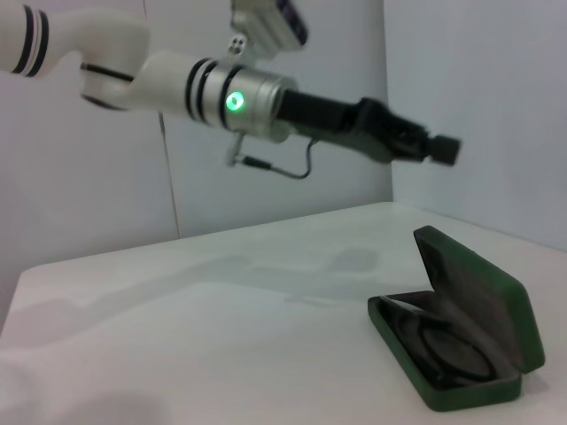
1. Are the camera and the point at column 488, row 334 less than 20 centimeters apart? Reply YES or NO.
NO.
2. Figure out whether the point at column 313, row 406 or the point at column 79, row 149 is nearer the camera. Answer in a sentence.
The nearer one is the point at column 313, row 406.
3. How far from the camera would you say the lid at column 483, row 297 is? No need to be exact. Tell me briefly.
Roughly 38 centimeters.
